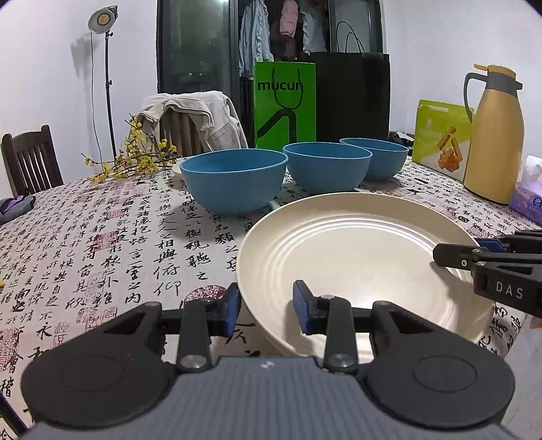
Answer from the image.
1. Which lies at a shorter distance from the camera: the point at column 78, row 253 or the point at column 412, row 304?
the point at column 412, row 304
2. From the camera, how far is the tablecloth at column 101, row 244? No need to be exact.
~28 centimetres
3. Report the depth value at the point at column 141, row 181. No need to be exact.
~54 centimetres
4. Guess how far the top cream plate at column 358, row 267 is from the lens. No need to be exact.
~21 centimetres
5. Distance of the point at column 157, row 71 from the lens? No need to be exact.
~161 centimetres
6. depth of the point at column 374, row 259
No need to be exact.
~21 centimetres
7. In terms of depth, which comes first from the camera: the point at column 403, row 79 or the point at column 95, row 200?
the point at column 95, row 200
